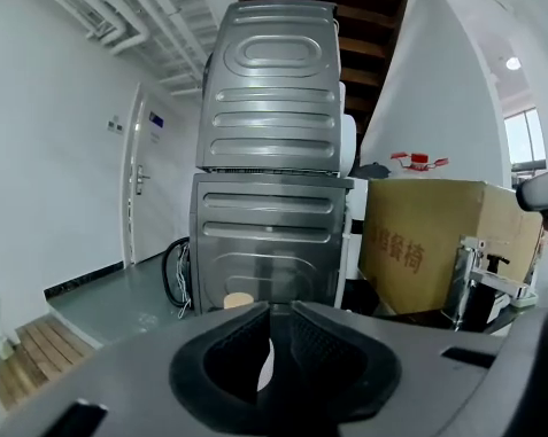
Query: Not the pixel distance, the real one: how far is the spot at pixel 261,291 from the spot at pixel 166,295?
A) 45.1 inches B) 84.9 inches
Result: A) 45.1 inches
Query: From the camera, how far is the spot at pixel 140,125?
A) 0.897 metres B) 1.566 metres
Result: B) 1.566 metres
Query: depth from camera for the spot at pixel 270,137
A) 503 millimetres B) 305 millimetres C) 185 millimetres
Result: A) 503 millimetres
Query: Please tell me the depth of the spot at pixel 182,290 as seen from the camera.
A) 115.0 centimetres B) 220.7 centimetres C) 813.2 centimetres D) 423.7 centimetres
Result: A) 115.0 centimetres
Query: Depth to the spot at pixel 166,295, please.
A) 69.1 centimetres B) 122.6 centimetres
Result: B) 122.6 centimetres
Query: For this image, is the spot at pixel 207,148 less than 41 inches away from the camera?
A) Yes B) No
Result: A) Yes
